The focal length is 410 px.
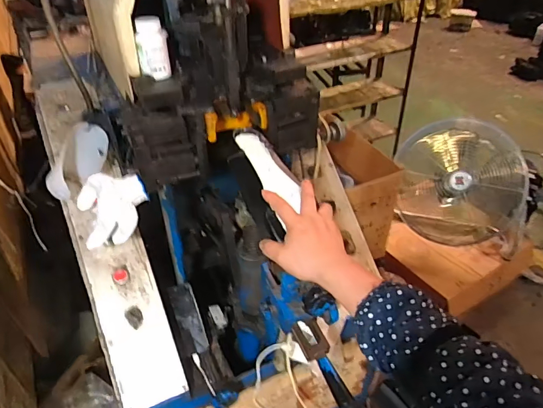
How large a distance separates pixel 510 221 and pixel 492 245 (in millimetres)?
168

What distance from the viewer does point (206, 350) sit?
3.039ft

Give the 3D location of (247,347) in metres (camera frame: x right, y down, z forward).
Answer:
(-0.063, 0.380, 1.072)

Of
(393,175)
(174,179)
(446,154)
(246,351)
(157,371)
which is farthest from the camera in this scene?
(446,154)

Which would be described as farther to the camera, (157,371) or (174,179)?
(157,371)

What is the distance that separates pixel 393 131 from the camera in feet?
7.379

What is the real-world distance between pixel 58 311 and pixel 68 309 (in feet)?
0.157

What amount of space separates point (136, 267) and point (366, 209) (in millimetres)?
768

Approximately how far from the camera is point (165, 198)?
2.613 feet

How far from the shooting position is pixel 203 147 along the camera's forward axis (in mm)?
723

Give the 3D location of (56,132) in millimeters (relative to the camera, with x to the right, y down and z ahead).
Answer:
(-480, -159, 906)

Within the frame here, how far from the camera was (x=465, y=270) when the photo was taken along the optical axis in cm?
162.2

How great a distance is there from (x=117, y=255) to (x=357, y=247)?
0.581 m

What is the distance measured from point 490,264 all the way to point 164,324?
142.6 cm

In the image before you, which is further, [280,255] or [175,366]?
[175,366]

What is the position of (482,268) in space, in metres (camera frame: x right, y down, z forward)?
(0.873, 0.265, 1.679)

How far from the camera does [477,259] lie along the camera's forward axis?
5.717 feet

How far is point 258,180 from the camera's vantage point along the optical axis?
636 millimetres

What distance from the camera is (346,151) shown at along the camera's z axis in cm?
164.9

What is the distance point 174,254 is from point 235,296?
0.241 m

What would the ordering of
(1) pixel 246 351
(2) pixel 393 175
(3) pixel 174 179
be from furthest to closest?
1. (2) pixel 393 175
2. (1) pixel 246 351
3. (3) pixel 174 179

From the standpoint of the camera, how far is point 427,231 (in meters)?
1.801

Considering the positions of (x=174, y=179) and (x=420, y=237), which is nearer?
(x=174, y=179)
